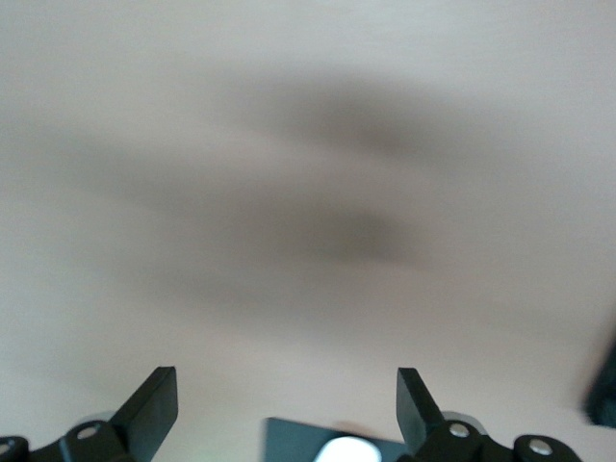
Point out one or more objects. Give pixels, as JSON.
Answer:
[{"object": "white mouse", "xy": [346, 450]}]

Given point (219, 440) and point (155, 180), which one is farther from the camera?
point (219, 440)

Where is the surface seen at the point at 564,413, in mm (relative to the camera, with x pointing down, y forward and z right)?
(168, 349, 239)

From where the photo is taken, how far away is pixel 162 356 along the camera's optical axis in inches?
15.18

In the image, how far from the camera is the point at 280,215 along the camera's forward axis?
11.47 inches

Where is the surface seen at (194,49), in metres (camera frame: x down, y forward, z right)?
(-0.122, 0.243, -0.076)

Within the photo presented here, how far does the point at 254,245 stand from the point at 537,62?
0.230m

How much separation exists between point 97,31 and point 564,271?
0.374 meters

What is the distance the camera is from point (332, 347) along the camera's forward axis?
13.70 inches

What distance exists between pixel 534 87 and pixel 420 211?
0.104m

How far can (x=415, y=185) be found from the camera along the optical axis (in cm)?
26.6

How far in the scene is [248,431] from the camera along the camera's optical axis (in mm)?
423

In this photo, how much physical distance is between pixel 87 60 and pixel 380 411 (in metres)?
0.397

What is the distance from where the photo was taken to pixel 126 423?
0.114m

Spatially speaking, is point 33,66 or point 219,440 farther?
point 219,440

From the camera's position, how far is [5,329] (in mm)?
400

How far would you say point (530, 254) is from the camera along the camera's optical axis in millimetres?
278

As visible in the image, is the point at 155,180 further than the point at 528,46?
Yes
